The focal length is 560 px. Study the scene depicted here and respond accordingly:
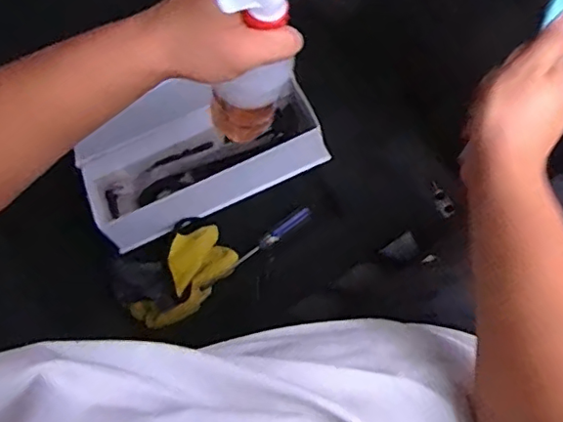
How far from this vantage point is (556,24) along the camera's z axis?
39.9 centimetres

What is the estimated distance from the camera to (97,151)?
2.470 feet

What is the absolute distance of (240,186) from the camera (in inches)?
29.79

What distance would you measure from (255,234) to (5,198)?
0.369m

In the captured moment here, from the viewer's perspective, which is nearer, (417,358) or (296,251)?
(417,358)

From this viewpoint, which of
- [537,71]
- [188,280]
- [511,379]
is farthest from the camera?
[188,280]

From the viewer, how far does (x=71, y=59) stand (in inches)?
15.73

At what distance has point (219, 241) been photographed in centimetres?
75.7

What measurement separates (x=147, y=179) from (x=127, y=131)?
0.079 metres

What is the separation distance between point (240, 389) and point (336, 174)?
472mm

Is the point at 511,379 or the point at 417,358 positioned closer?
the point at 511,379

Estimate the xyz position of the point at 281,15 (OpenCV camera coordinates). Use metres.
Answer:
(0.000, -0.135, 0.388)

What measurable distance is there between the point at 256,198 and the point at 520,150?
0.447 metres

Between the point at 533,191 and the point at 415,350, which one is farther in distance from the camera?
the point at 415,350

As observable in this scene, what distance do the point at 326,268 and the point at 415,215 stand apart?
0.134m

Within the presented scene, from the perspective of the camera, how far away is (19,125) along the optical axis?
407 millimetres

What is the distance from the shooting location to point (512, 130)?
38.2cm

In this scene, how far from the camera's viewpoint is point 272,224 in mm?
767

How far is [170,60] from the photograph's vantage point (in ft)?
1.308

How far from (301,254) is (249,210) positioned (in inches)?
3.72

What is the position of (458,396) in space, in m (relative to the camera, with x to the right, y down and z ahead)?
(0.123, 0.128, 0.384)

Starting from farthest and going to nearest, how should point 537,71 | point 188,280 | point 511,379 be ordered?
point 188,280, point 537,71, point 511,379

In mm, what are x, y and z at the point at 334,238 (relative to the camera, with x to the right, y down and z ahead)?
(71, 37, 746)
